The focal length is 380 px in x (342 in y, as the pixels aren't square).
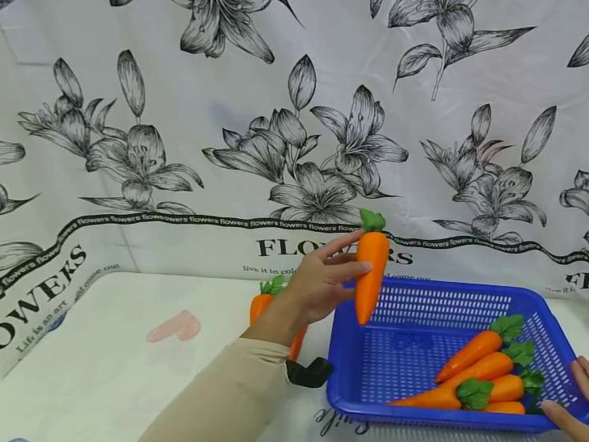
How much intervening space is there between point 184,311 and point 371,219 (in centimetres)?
39.8

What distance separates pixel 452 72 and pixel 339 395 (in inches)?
19.80

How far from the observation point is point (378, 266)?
458mm

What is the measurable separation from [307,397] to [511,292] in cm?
38.8

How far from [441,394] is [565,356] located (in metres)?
0.19

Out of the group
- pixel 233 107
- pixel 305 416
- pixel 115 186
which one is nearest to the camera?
pixel 305 416

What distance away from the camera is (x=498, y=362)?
535mm

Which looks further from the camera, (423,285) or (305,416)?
(423,285)

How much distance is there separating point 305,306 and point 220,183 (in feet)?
1.09

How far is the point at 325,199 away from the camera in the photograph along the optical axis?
66.7cm

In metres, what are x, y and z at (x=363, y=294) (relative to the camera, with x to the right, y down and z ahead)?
(0.082, 0.098, 0.443)

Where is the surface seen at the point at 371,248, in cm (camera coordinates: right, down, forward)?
(9.8, 3.9, 47.5)

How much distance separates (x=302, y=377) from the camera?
1.368 ft

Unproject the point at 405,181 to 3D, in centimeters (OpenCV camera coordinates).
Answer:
(18.2, -7.3, 60.8)

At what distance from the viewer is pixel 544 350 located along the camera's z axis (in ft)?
1.67

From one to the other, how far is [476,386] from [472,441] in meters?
0.09

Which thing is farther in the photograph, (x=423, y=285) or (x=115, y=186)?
(x=115, y=186)

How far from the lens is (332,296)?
1.533 feet

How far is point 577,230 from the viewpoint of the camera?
589 millimetres

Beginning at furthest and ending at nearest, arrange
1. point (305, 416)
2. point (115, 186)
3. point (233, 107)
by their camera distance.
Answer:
point (115, 186) → point (233, 107) → point (305, 416)

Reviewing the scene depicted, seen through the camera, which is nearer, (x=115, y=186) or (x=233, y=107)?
(x=233, y=107)

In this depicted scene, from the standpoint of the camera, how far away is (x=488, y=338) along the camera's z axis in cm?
57.7

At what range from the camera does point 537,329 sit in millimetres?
544
